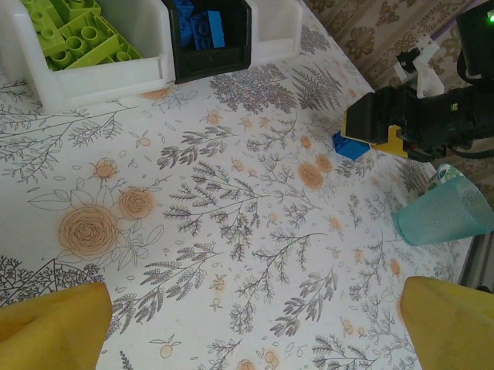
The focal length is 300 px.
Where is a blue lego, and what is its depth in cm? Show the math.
Pixel: (352, 146)
Edge pixels: (332, 140), (363, 154)
Apparent size = sqrt((363 - 332)^2 + (154 - 140)^2) = 34 px
Physical size ≈ 4.9 cm
Depth = focal length * physical size / apparent size = 300 * 4.9 / 34 = 43.2 cm
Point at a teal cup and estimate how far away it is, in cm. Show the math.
Pixel: (444, 216)
Edge pixels: (430, 190), (454, 240)
Apparent size = sqrt((454 - 430)^2 + (240 - 190)^2) = 55 px
Physical size ≈ 6.9 cm
Depth = focal length * physical size / apparent size = 300 * 6.9 / 55 = 37.6 cm
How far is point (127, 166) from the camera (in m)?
0.263
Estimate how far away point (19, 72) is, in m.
0.237
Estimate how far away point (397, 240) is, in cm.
41.9
